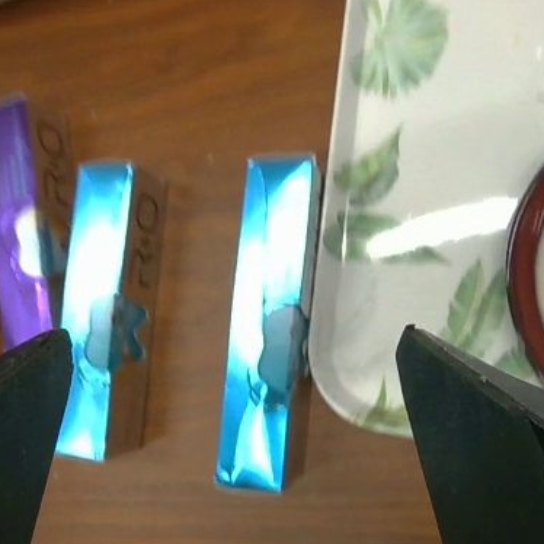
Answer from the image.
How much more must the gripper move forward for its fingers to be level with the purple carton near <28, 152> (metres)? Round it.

0.23 m

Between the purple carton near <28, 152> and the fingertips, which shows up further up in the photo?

the purple carton near <28, 152>

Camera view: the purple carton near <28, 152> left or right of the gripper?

left

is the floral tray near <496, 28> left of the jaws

no

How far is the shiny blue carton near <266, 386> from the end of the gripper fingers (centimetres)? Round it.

18 cm

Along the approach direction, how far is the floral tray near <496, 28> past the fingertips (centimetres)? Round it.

25 cm

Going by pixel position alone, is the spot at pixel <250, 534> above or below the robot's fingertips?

below

